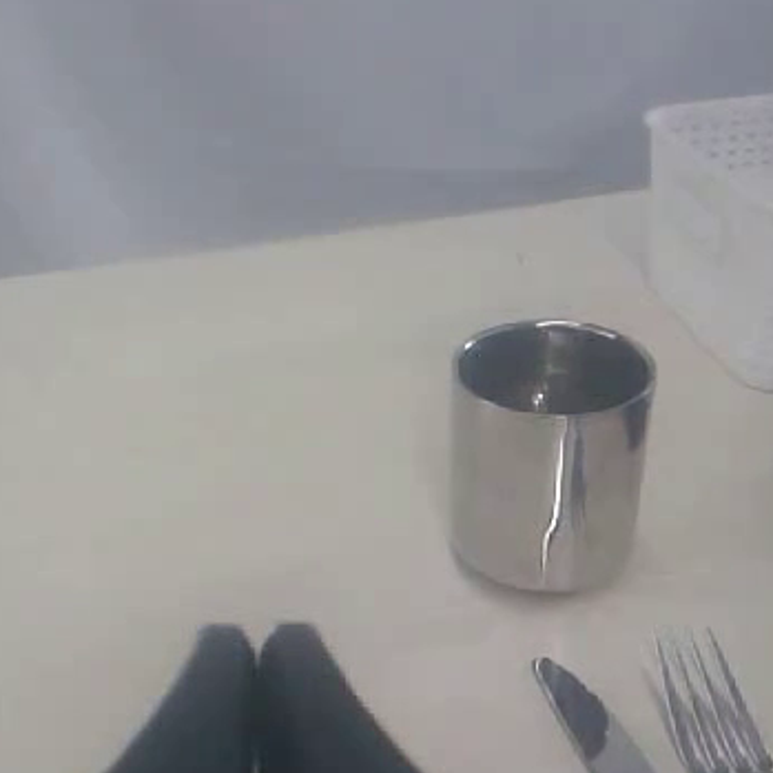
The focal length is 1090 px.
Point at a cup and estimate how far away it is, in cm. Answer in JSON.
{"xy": [545, 459], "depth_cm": 34.4}
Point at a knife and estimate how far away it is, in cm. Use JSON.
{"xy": [614, 760], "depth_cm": 31.8}
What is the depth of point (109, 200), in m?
0.922
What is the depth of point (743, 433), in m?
0.459
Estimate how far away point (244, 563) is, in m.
0.410
